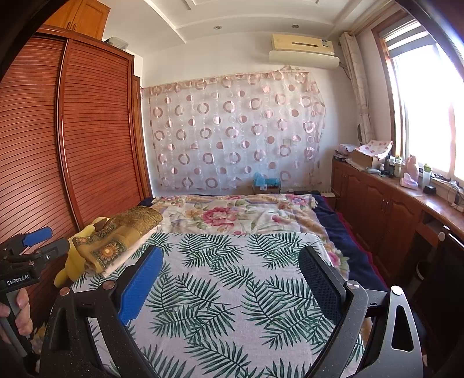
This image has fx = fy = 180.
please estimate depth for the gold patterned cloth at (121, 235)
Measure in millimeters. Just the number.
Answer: 460
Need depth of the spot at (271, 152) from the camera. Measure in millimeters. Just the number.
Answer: 1957
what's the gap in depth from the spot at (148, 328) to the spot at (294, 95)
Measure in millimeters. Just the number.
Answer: 1455
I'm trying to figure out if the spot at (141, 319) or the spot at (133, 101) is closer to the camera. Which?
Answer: spot at (141, 319)
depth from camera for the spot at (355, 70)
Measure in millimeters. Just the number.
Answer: 1186
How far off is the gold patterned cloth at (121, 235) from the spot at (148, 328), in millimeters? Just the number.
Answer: 312
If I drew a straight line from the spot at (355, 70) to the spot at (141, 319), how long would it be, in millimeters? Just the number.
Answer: 2353
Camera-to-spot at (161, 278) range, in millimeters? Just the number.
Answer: 356
